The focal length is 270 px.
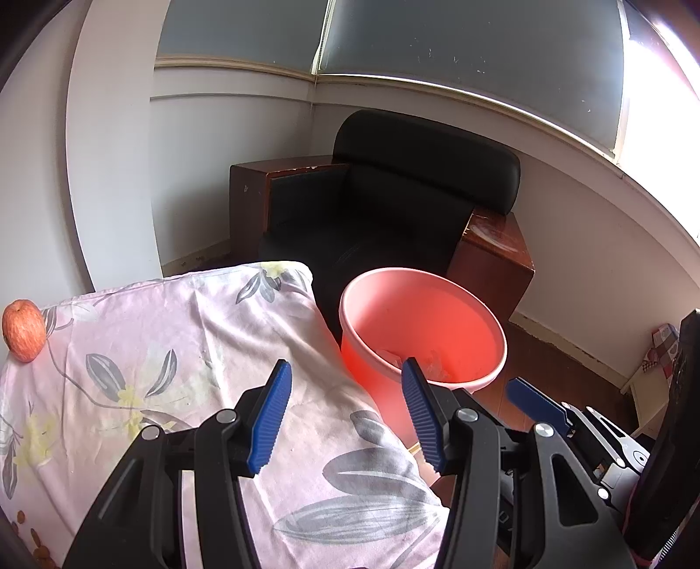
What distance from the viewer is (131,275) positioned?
701 mm

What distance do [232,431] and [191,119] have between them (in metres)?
1.206

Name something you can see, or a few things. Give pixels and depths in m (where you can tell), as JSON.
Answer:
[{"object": "black armchair", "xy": [420, 184], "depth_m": 0.970}, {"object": "apple", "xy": [24, 331]}, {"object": "floral cloth", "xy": [175, 350], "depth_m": 0.258}]

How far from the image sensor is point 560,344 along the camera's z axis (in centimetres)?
111.8

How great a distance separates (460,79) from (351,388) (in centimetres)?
130.5

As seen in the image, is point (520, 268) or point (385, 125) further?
point (385, 125)

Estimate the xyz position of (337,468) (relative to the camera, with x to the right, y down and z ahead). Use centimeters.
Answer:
(-0.9, 14.5, 19.7)

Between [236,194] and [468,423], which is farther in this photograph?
[236,194]

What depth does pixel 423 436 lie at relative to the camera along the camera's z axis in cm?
8.4

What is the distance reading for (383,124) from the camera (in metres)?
0.985

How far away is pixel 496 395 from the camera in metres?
0.864

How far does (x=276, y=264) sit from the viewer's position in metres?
0.392

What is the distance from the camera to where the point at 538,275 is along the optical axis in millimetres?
1063

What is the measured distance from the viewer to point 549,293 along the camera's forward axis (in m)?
1.063

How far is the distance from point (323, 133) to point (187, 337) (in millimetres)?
1469

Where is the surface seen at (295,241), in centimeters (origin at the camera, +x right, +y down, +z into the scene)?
(-15.4, -16.3, 77.5)

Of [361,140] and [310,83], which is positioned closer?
[361,140]

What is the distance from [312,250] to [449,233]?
516 mm
